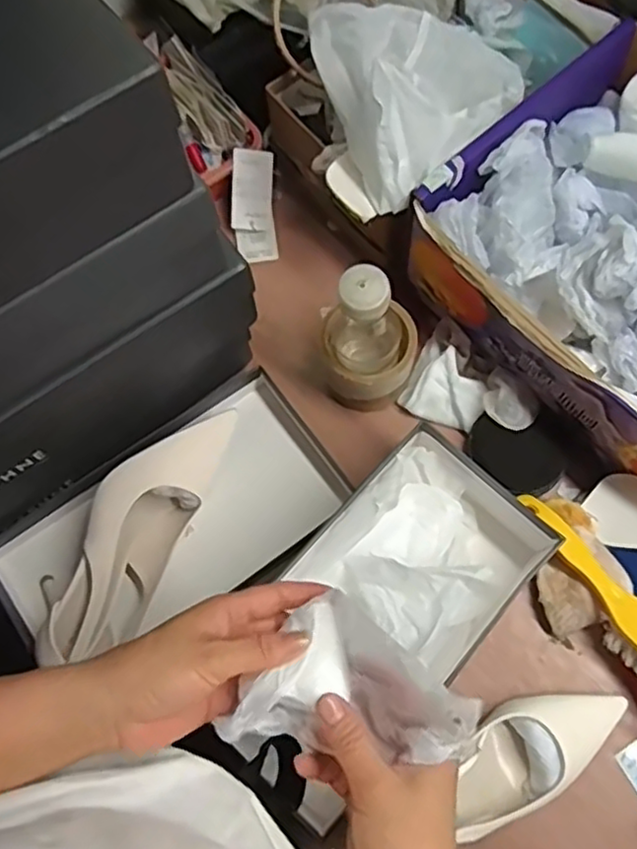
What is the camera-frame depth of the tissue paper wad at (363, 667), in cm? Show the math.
Opposite edges: (216, 720), (478, 720)
Actual size across the view ≈ 14.9 cm
Size in pixels = 478 - 216 = 262 px
Focal length ≈ 680 px
Depth = focal length * actual size / size in pixels = 680 * 14.9 / 262 = 38.7 cm
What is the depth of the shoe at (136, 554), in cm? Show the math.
Opposite edges: (235, 411), (41, 666)
Actual size across the view ≈ 28.3 cm
Size in pixels = sqrt((235 - 41)^2 + (666 - 411)^2) = 320 px
Depth = focal length * actual size / size in pixels = 680 * 28.3 / 320 = 60.1 cm
